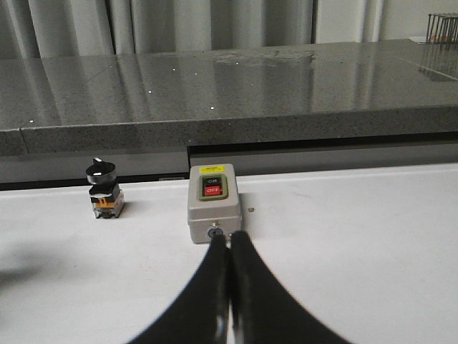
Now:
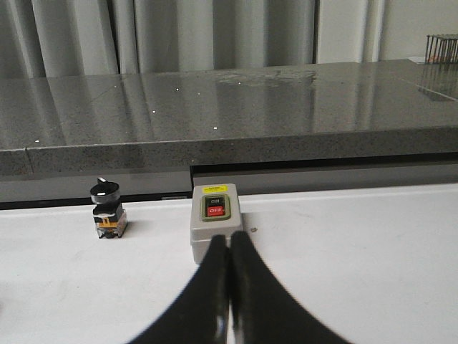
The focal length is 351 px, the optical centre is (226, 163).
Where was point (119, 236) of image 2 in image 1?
[117, 216]
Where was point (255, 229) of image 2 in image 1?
[253, 209]
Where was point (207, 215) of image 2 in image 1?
[204, 195]
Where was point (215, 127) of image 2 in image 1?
[212, 107]
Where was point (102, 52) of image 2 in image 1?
[97, 32]
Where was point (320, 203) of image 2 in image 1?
[318, 183]
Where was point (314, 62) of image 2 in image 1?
[313, 42]
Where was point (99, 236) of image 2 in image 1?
[96, 216]
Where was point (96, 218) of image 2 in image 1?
[92, 199]
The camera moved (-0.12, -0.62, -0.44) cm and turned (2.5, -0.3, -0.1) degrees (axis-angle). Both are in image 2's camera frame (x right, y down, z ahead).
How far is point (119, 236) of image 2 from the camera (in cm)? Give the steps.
Same point in image 1: (117, 216)
Lens distortion: small
With the camera's turn undone = (117, 216) rotated by (-2.5, 0.3, 0.1) degrees = (118, 231)
Shift in y = 231 - 236 = -5 px, too small to triangulate
Estimated depth ~ 45.1 cm
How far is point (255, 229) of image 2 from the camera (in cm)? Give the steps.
Same point in image 1: (253, 209)
Lens distortion: small
With the camera's turn undone = (253, 209) rotated by (-2.5, 0.3, 0.1) degrees = (255, 225)
Shift in y = 225 - 229 = -4 px, too small to triangulate
Estimated depth ~ 45.4 cm
